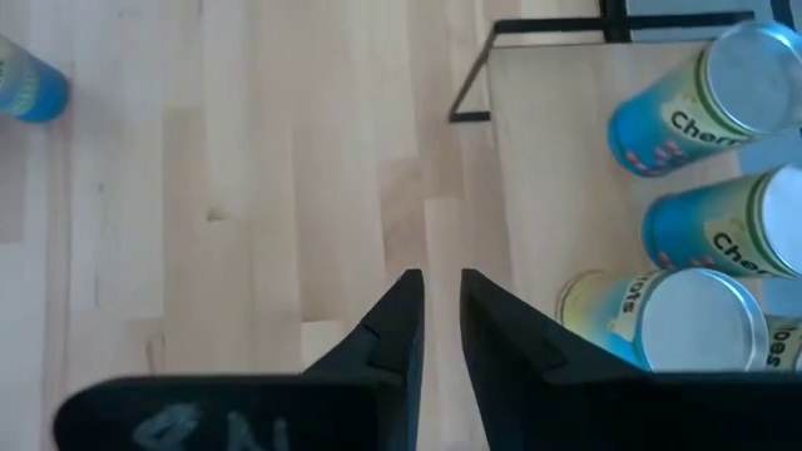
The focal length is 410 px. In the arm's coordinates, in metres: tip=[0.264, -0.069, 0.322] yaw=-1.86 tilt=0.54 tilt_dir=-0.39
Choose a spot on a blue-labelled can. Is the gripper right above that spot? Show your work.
Blue-labelled can: at (722, 227)
Going straight down, the gripper lands at: (392, 296)
Error right in the picture ≈ 0.190 m
Error up in the picture ≈ 0.040 m
Picture right, in the arm's axes = (cos(yaw), sin(yaw)) = (cos(-1.86), sin(-1.86)) = (-0.285, -0.958)
Picture up, in the arm's axes = (-sin(yaw), cos(yaw)) = (0.958, -0.285)
Move = error right × picture right + error up × picture up = 0.190 × (-0.285, -0.958) + 0.040 × (0.958, -0.285) = (-0.016, -0.193) m
New position = tip + move = (0.264, -0.069) + (-0.016, -0.193) = (0.248, -0.262) m
Distance to move = √((-0.016)² + (-0.193)²) = 0.194 m
Lined up (within 0.02 m)? 0.194 ≥ 0.02, so no
